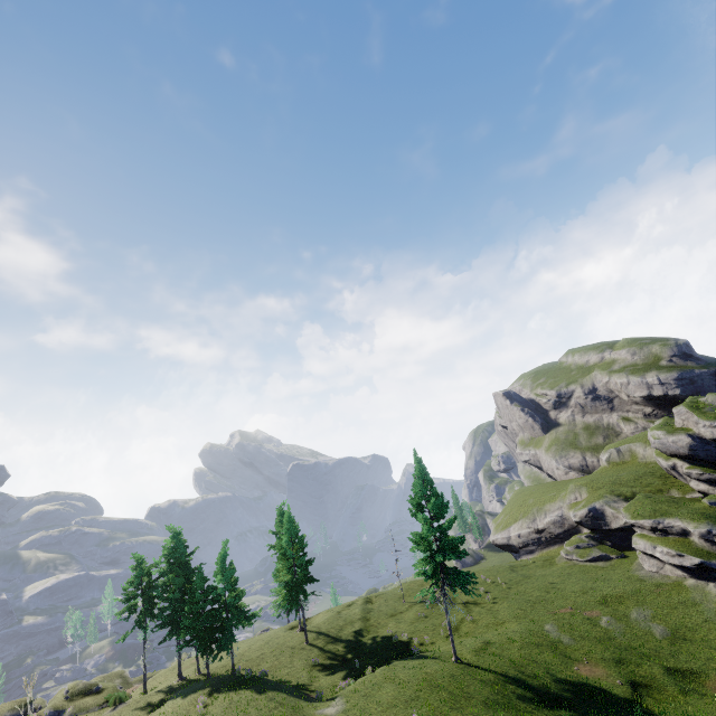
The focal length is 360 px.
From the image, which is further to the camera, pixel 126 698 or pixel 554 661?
pixel 126 698

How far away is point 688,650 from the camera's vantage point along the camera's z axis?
26.0 m

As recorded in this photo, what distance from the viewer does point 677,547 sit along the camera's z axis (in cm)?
3359

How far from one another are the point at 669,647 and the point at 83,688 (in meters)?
50.3

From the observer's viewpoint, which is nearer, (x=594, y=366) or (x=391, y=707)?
(x=391, y=707)

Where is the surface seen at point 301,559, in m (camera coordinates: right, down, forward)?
(-5.88, 21.03, 37.28)

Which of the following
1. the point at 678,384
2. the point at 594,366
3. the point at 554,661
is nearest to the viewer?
the point at 554,661

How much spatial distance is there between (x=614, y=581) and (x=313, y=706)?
102 feet

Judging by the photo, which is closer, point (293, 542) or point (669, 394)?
point (293, 542)

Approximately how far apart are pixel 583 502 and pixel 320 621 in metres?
36.6

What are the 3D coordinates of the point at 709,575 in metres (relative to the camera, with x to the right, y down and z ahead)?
(31.22, 19.31, 31.77)

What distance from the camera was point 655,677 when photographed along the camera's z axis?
79.2 feet

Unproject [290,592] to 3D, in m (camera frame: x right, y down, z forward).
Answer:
(-6.78, 23.47, 35.84)

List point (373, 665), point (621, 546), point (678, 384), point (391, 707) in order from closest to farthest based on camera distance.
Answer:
point (391, 707), point (373, 665), point (621, 546), point (678, 384)

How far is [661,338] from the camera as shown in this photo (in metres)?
66.9

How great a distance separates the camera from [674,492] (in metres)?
41.2

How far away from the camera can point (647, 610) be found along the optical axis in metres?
30.2

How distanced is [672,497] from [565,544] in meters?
13.3

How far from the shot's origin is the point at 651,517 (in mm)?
36625

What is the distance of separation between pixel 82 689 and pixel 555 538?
56.2 meters

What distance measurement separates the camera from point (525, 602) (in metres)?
35.5

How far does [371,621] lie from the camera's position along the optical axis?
39406 mm

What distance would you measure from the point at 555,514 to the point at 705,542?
18.6 metres
